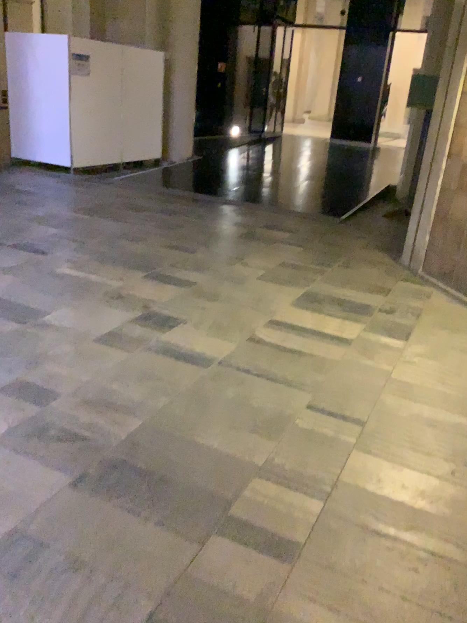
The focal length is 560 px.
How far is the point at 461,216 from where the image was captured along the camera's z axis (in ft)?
15.0

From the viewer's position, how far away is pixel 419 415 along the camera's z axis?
9.35ft

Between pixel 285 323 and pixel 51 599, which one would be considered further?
pixel 285 323

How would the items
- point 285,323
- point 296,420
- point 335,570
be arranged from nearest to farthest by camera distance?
1. point 335,570
2. point 296,420
3. point 285,323

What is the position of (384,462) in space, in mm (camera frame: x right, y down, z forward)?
(666, 665, 2441)

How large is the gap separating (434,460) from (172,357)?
1514 millimetres

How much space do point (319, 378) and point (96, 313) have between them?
1560 millimetres

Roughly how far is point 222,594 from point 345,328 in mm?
2383

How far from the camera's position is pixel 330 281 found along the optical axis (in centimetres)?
476

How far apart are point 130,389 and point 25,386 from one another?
52cm

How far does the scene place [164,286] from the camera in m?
4.35

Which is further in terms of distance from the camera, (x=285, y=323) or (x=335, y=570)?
(x=285, y=323)

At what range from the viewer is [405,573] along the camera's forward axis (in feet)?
6.15

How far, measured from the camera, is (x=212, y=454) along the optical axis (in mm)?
2392

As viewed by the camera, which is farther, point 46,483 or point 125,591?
point 46,483

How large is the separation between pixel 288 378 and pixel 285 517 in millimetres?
1115

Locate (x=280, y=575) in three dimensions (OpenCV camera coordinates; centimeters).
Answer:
(15, 87, 183)

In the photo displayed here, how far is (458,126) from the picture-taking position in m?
4.51

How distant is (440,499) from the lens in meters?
2.24

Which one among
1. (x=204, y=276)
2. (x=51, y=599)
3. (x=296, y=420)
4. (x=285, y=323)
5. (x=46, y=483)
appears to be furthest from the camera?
(x=204, y=276)

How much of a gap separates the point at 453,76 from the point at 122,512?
13.7 ft

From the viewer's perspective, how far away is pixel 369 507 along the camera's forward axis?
216 centimetres

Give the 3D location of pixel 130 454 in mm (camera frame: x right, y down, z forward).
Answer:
(-433, 605, 2355)
